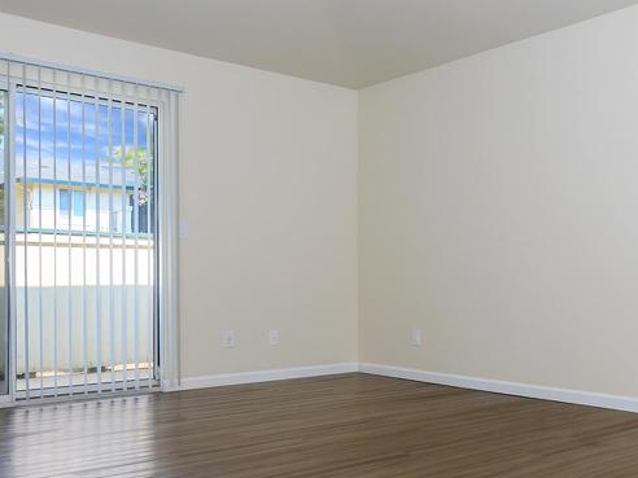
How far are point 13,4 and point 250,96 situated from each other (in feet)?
5.90

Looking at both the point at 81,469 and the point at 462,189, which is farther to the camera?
the point at 462,189

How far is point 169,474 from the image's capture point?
10.5ft

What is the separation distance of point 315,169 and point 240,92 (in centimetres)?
90

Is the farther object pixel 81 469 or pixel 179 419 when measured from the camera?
pixel 179 419

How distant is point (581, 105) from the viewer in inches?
187

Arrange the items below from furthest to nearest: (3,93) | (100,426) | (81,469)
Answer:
1. (3,93)
2. (100,426)
3. (81,469)

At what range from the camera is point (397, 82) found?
252 inches

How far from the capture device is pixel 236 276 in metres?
6.10

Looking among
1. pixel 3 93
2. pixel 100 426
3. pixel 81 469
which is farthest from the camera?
pixel 3 93

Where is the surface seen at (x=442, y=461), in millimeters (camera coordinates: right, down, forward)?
(579, 1030, 3248)

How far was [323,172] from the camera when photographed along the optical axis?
6635mm

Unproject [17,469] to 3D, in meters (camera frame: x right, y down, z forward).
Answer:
(-1.28, 1.02, 3.39)

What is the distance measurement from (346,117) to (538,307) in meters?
2.74

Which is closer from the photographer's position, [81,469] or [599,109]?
[81,469]

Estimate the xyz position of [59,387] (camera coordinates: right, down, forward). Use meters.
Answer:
(-1.75, 1.05, 5.39)

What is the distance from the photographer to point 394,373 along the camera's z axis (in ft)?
20.6

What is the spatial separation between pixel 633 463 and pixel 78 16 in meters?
4.46

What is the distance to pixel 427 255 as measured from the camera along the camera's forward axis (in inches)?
238

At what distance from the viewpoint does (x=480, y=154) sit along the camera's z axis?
556cm

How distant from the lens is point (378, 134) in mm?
6615

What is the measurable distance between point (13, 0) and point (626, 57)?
12.7ft

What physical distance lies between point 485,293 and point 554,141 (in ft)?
4.17
